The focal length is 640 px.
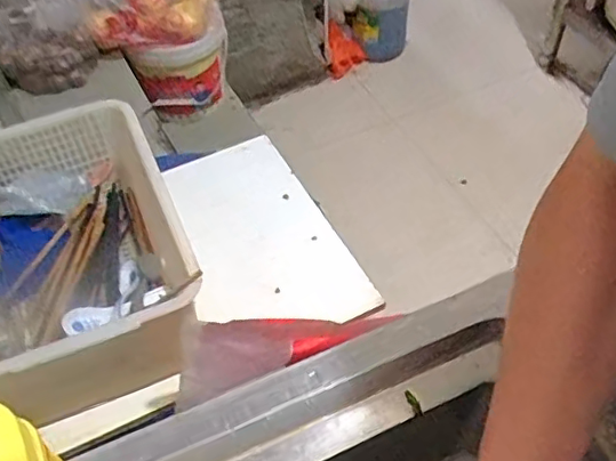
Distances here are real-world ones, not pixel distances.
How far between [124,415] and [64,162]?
37.6cm

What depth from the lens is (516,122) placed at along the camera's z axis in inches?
77.08

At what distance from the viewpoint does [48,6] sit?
1357mm

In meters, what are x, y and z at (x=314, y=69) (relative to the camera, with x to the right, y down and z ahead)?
(0.020, -0.463, 1.856)

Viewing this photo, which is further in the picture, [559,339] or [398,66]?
[398,66]

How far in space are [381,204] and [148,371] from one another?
3.894 feet

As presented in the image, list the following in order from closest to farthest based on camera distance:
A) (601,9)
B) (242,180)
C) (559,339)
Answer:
(559,339)
(242,180)
(601,9)

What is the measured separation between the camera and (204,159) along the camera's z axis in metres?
1.021

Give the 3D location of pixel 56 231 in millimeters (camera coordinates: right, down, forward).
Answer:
(-346, 1, 879)

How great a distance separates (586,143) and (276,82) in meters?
1.478

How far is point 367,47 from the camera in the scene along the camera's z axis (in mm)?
1894

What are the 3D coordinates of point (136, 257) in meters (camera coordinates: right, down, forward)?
(-0.229, 0.036, 0.854)

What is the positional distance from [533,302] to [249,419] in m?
0.224

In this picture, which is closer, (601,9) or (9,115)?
(9,115)

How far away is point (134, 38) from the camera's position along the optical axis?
4.263 feet

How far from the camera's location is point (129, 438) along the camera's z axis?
18.17 inches

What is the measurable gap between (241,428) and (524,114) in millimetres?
1735

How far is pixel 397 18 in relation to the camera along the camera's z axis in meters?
1.871

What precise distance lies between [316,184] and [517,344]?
1.482 metres

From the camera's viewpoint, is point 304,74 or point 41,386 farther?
point 304,74

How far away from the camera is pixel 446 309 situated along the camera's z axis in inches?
20.54

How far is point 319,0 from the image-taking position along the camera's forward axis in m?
1.712

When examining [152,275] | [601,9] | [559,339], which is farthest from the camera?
[601,9]
